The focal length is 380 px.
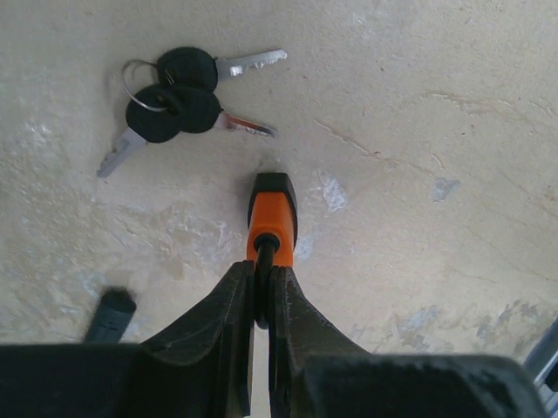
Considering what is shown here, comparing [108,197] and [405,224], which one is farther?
[405,224]

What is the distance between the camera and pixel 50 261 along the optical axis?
0.612 ft

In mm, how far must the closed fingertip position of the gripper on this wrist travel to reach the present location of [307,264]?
82

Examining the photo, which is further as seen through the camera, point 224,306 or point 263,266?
point 263,266

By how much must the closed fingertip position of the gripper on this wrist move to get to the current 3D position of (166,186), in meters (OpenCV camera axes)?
(-0.049, -0.036, 0.034)

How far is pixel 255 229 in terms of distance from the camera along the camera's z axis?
15.6 centimetres

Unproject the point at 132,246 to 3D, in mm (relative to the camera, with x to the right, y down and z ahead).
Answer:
(-75, 19, 193)

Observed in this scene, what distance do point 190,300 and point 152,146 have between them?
9.5 centimetres

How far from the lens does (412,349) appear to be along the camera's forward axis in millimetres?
296

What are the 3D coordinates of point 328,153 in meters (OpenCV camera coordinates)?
(0.026, -0.029, 0.195)

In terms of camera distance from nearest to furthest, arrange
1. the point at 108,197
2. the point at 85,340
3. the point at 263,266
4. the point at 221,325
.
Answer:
the point at 221,325 → the point at 263,266 → the point at 108,197 → the point at 85,340

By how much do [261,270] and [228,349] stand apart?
65mm

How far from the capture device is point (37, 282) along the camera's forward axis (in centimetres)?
19.0

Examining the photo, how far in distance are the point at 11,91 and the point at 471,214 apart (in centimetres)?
25.3

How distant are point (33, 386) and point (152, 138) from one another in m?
0.14

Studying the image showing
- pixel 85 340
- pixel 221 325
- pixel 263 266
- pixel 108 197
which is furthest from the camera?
pixel 85 340

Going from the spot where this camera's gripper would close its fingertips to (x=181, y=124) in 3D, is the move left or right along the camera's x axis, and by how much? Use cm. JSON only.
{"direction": "left", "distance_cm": 3.5}

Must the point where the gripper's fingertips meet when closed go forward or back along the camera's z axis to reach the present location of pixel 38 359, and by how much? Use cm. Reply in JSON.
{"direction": "back", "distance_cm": 11.5}

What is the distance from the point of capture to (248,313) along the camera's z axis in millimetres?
104

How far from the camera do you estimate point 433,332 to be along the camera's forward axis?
0.955ft

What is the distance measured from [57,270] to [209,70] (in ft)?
0.41

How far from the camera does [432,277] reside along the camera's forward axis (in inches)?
10.23

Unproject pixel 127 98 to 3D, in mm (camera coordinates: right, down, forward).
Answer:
(-64, -47, 160)

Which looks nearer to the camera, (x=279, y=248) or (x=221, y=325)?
(x=221, y=325)

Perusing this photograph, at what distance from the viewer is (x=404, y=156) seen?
20.7 cm

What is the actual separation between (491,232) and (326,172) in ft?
0.44

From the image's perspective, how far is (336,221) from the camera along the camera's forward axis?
21.7 centimetres
